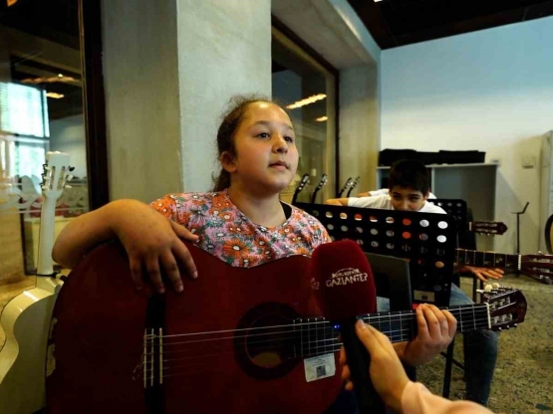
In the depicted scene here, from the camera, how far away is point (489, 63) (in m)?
3.89

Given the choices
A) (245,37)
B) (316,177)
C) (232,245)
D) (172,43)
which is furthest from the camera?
(316,177)

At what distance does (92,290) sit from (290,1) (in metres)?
2.97

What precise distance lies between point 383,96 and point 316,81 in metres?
1.04

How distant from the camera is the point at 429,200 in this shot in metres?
2.15

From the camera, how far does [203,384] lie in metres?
0.73

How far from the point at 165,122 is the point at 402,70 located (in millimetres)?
4039

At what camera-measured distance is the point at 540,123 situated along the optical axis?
3.71 m

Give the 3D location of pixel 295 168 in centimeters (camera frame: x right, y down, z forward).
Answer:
(6, -12, 97)

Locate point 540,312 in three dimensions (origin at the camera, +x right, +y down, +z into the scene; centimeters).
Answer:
(215, 86, 253)

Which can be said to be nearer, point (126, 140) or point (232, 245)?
point (232, 245)

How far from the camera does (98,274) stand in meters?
0.70

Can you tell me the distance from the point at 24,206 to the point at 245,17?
152 cm

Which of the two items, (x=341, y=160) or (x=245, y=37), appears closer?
(x=245, y=37)

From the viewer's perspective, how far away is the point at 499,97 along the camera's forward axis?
12.7 feet

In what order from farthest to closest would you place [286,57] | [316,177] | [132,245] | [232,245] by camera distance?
[316,177]
[286,57]
[232,245]
[132,245]

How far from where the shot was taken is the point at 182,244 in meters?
0.74

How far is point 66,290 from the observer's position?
671mm

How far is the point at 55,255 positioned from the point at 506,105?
15.7 feet

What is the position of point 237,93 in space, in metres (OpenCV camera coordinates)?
(-0.22, -0.64, 1.74)

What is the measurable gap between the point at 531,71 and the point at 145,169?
177 inches

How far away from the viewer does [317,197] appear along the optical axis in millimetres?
4198
